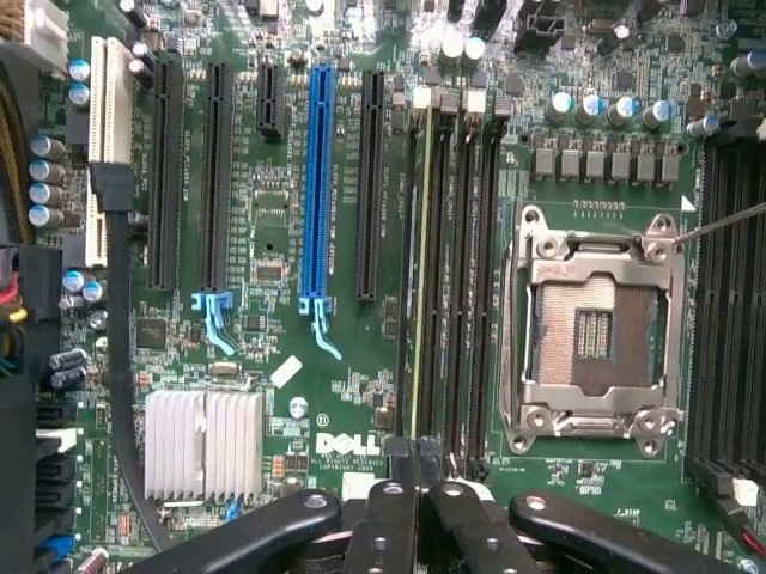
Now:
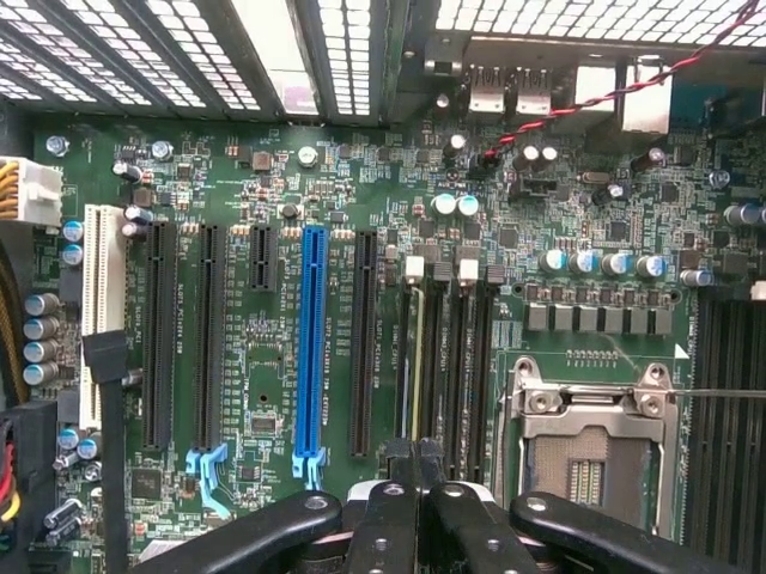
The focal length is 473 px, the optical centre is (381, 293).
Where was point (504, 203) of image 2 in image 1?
[510, 53]
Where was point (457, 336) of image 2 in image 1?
[464, 182]
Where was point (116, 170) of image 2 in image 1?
[123, 7]
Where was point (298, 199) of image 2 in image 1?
[305, 46]
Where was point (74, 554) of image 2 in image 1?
[79, 405]
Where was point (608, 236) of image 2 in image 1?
[614, 86]
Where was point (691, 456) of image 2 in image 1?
[698, 308]
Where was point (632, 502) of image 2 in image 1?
[639, 356]
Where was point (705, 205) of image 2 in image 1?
[712, 56]
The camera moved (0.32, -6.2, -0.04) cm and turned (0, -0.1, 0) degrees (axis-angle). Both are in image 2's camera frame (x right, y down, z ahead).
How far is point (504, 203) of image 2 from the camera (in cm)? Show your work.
Same point in image 1: (510, 53)
Lens distortion: small
Without the rotation = (510, 53) rotated by (0, 0.1, 0) degrees = (511, 53)
Disparity in y = 53 - 203 = -150 px
Pixels from centre = 53 - 293 = -240 px
Depth = (focal length * move down - pixels from centre * move ahead) / disparity = (473 * (-6.2) - (-240) * (-0.04)) / (-150) = (-2932.6 - 9.6) / (-150) = -2942.2 / (-150) = 19.6 cm
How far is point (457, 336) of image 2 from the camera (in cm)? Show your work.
Same point in image 1: (464, 182)
Lens distortion: small
Without the rotation = (464, 182) rotated by (0, 0.1, 0) degrees = (465, 182)
Disparity in y = 182 - 336 = -154 px
Pixels from centre = 182 - 293 = -111 px
Depth = (focal length * move down - pixels from centre * move ahead) / disparity = (473 * (-6.2) - (-111) * (-0.04)) / (-154) = (-2932.6 - 4.44) / (-154) = -2937.04 / (-154) = 19.1 cm
